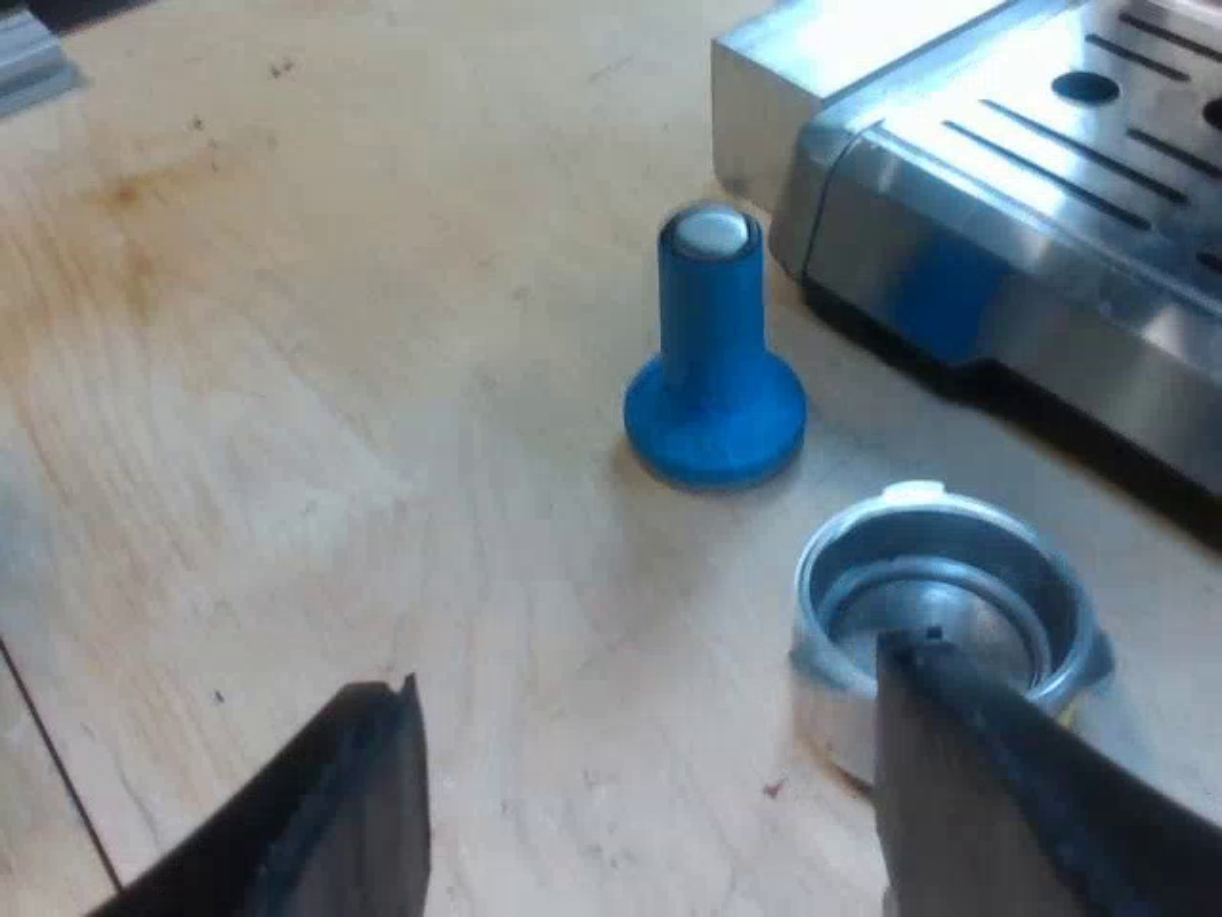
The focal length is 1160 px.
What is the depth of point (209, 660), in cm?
29.1
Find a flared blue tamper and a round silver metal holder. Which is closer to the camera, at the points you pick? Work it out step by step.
Flared blue tamper: at (713, 363), depth ≈ 29.3 cm
Round silver metal holder: at (948, 593), depth ≈ 26.4 cm
Depths: 26.4 < 29.3
Closer to the camera: round silver metal holder
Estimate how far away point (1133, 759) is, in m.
0.254
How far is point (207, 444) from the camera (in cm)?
34.2
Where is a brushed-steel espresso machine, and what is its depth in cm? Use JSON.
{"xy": [993, 211], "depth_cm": 29.5}
